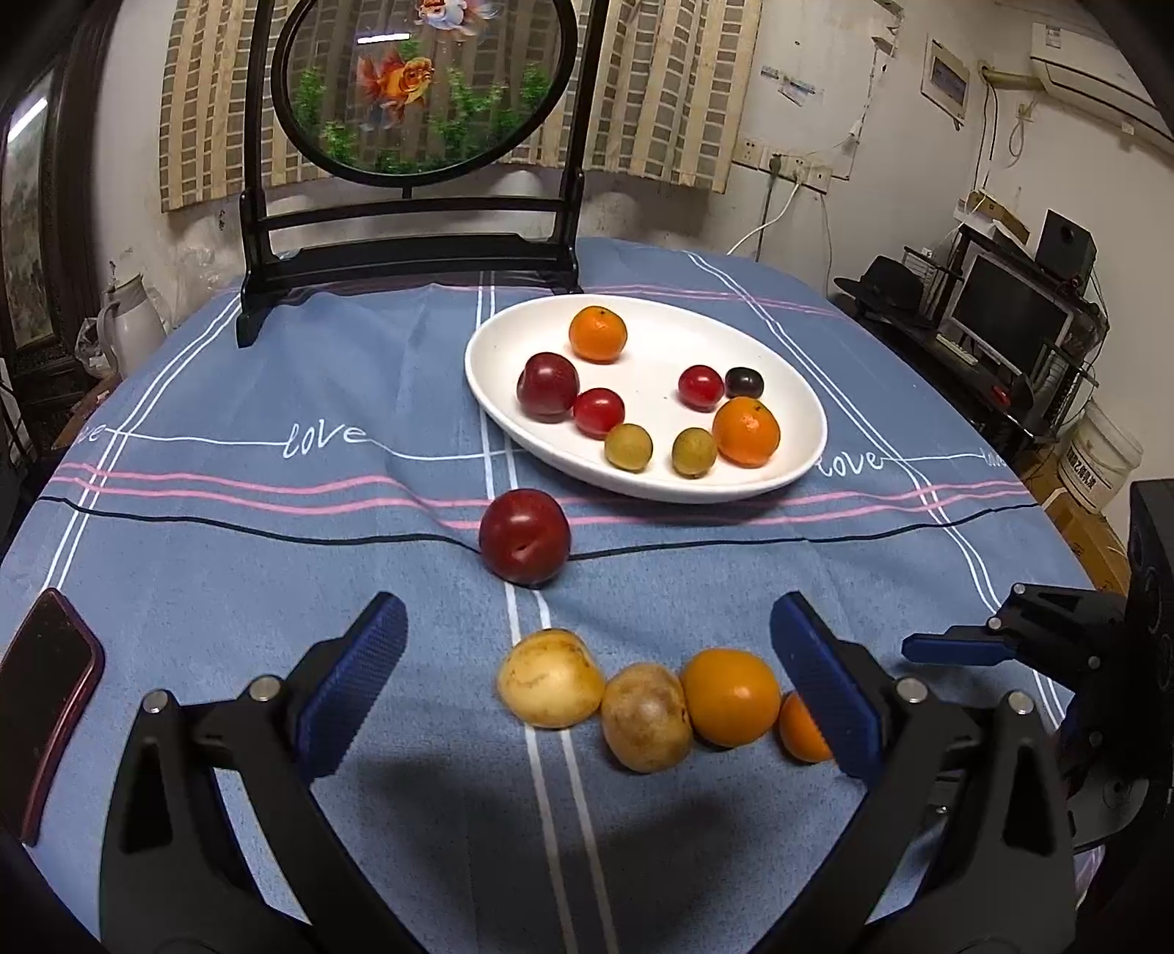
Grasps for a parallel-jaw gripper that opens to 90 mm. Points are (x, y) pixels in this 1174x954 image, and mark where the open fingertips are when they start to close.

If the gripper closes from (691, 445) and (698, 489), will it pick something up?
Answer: Yes

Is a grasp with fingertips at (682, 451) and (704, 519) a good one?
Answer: No

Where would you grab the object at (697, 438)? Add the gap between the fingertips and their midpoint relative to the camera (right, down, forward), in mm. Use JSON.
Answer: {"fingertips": [[657, 443], [727, 483]], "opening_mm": 49, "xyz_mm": [63, -2, 264]}

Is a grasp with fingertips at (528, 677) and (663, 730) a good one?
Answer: No

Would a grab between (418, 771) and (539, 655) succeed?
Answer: No

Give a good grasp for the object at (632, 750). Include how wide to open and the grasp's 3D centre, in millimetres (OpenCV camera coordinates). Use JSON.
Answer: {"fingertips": [[564, 768], [621, 649]], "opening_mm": 55, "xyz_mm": [3, 89, 151]}

